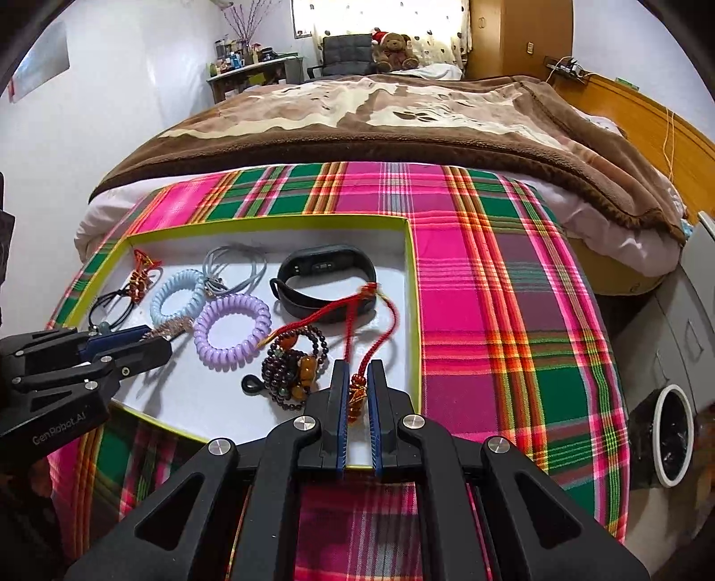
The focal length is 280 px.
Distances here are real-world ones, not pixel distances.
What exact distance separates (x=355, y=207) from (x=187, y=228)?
15.2cm

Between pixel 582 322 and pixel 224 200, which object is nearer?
pixel 582 322

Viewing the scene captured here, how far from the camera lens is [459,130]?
52.7 cm

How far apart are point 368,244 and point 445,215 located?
0.087m

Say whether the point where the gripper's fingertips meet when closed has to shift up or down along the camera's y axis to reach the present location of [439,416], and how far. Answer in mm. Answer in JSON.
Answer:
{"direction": "down", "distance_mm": 23}

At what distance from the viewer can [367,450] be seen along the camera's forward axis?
11.9 cm

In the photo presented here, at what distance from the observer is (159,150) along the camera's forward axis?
0.526m

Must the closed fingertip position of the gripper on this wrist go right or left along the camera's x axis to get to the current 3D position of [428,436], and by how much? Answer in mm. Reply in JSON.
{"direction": "right", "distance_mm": 20}

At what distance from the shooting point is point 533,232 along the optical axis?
8.27 inches

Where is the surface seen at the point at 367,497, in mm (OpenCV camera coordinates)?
(5, 93, 105)

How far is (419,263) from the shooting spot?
19.4 centimetres

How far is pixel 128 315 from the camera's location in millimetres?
179

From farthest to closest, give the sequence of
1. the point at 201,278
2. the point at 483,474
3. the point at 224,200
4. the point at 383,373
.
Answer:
the point at 224,200, the point at 201,278, the point at 383,373, the point at 483,474

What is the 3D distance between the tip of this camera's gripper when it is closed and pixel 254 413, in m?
0.061

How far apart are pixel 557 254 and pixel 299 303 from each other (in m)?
0.216

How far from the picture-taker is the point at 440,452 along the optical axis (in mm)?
64

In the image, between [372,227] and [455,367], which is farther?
[372,227]

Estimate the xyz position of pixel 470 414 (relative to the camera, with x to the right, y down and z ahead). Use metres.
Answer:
(0.060, 0.060, 0.126)

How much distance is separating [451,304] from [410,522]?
0.131 meters

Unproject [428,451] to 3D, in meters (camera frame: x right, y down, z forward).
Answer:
(0.020, 0.042, 0.066)

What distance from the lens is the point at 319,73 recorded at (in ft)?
5.657

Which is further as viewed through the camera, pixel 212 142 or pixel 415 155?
pixel 212 142

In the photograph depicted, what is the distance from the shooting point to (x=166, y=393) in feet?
0.453

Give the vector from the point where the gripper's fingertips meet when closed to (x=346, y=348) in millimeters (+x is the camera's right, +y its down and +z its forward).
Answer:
(-6, -10, 21)

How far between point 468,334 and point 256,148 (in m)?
0.469

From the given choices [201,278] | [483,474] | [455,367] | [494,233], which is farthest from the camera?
[494,233]

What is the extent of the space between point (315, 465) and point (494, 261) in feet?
0.618
